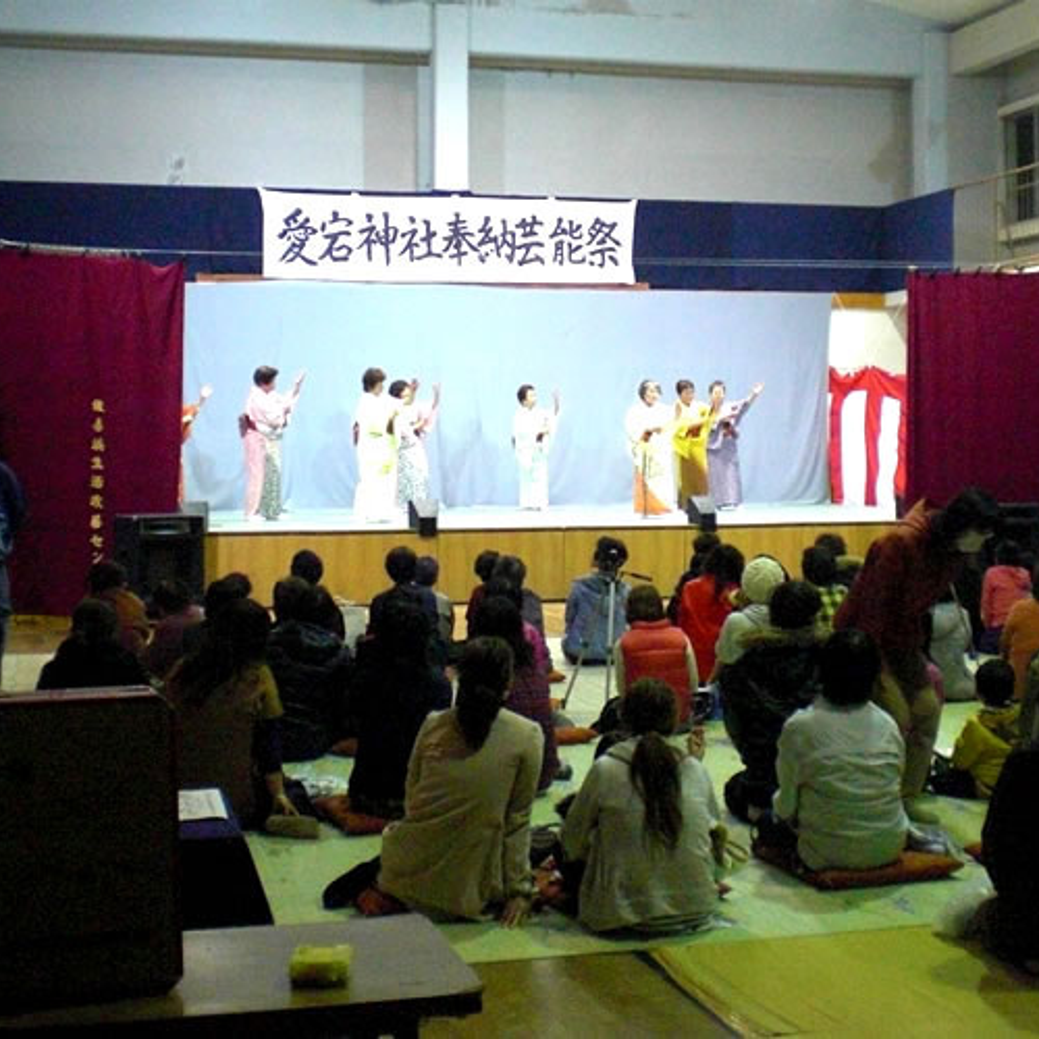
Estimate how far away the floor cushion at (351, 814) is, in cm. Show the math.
Edge pixels: (315, 796), (380, 834)
Physical span ≈ 23.8 cm
Apparent span = √((380 - 315)² + (834 - 796)²) = 75 px
Focal length ≈ 1570 px
Distance from the camera = focal length × physical span / apparent span = 1570 × 23.8 / 75 = 498.2 cm
